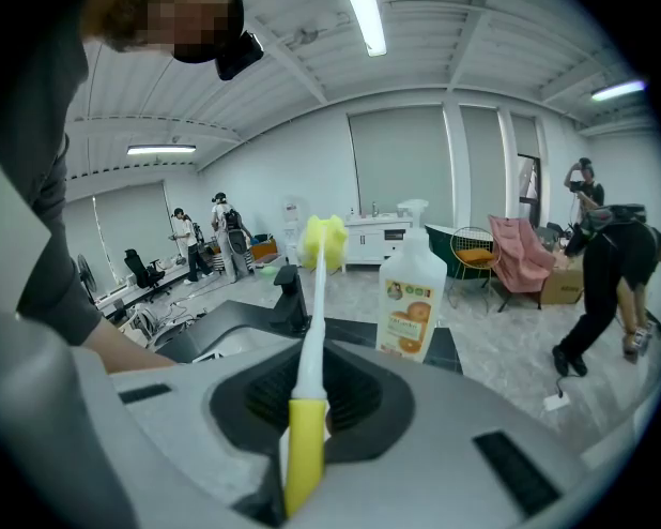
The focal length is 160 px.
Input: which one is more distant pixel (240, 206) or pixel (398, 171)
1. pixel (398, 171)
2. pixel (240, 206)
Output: 2
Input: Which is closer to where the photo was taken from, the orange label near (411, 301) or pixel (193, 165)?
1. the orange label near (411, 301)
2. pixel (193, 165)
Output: 1
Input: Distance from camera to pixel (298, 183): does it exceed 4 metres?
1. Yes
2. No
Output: 2
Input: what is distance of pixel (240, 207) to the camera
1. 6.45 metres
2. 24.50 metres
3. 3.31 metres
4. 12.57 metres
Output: 3
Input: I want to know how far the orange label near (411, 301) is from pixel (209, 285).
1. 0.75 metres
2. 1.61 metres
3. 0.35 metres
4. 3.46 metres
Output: 4
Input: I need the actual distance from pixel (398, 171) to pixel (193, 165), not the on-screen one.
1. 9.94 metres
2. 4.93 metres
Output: 2
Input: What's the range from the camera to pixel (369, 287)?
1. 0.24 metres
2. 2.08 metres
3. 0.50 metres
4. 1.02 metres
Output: 2
